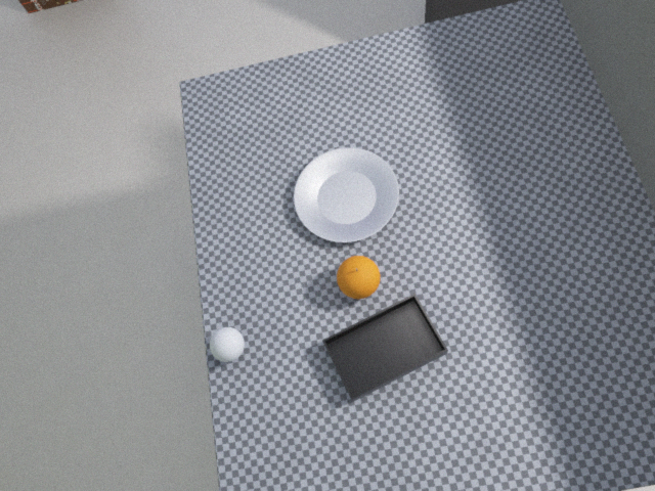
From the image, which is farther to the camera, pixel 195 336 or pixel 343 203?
pixel 195 336

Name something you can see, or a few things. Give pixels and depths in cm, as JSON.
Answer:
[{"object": "ball", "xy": [226, 344], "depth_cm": 92.2}, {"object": "tray", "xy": [385, 347], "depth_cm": 94.4}, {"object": "plate", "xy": [346, 194], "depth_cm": 105.2}]

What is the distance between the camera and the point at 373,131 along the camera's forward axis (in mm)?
1099

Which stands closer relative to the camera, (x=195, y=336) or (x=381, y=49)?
(x=381, y=49)

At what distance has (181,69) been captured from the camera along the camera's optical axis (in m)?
2.417

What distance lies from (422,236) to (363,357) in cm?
23.4

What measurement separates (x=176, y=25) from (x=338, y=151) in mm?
1778

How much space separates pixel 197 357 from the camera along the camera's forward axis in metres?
1.951

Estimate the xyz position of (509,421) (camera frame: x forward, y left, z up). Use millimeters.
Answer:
(884, -276, -268)

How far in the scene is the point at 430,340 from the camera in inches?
37.00

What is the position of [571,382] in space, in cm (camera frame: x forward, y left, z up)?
(89.5, -37.4, -20.9)

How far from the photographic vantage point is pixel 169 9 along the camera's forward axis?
2.548 meters

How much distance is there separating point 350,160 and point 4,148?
1.925m

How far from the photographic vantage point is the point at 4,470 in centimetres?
188.5

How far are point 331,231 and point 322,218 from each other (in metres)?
0.034

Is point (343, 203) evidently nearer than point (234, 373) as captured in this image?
No

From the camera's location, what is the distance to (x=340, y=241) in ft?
3.293

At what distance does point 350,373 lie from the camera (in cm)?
93.4
